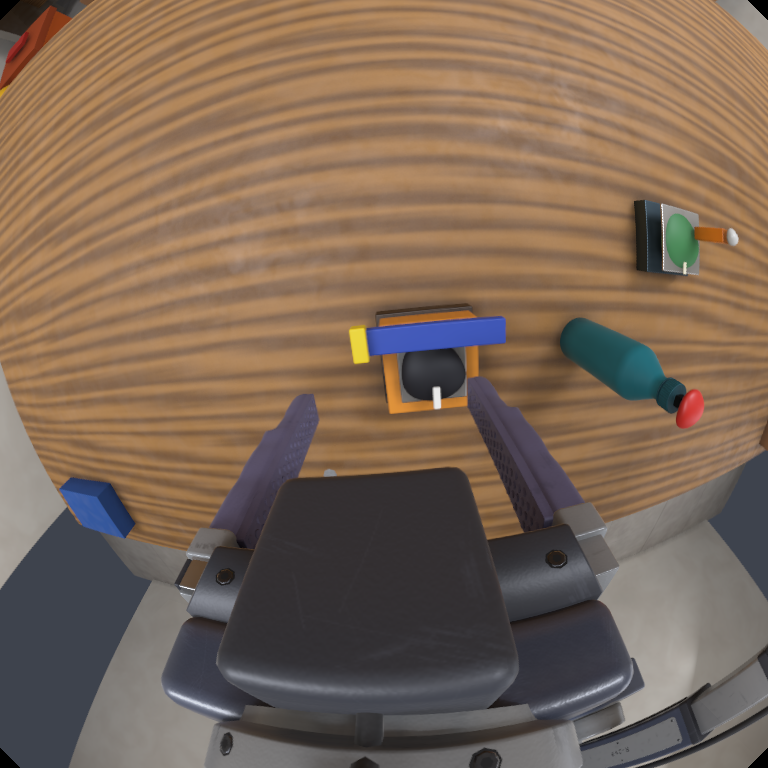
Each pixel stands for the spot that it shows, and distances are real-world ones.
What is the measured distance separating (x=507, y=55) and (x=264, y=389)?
2.003 ft

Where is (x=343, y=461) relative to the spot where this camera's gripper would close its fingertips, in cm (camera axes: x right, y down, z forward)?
(-6.8, 11.5, 32.5)

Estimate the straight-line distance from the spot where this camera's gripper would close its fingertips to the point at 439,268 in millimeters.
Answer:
268

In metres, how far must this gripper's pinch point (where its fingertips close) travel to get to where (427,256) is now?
0.27

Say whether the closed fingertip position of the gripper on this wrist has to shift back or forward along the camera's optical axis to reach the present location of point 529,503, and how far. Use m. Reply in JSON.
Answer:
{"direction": "back", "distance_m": 0.086}

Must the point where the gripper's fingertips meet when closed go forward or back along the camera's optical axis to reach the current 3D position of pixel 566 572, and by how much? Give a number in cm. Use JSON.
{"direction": "back", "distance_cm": 12.3}

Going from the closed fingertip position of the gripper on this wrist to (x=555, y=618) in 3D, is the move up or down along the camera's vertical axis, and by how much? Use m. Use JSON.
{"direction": "down", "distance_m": 0.030}

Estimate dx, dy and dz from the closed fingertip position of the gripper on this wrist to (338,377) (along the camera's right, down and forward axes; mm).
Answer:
(-67, -17, 269)

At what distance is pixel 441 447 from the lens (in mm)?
481

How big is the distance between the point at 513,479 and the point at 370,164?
15.09 inches

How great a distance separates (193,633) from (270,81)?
0.52 meters

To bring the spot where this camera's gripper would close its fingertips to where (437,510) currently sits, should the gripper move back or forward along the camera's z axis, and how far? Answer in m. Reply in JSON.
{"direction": "back", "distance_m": 0.128}

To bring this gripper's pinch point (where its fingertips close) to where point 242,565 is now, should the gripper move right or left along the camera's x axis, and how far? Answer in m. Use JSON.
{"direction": "left", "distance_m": 0.034}

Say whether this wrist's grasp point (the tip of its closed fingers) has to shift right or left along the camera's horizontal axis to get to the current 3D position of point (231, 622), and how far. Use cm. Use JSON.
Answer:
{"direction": "left", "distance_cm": 2.1}

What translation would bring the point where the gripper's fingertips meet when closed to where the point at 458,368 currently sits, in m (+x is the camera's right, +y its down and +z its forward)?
(0.076, -0.025, 0.169)

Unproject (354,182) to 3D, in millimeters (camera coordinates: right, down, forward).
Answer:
(-36, -247, 336)

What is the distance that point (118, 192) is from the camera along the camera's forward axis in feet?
1.04

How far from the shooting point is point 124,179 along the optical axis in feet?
1.02

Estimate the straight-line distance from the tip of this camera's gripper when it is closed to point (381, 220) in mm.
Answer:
281

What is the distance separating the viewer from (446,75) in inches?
10.62
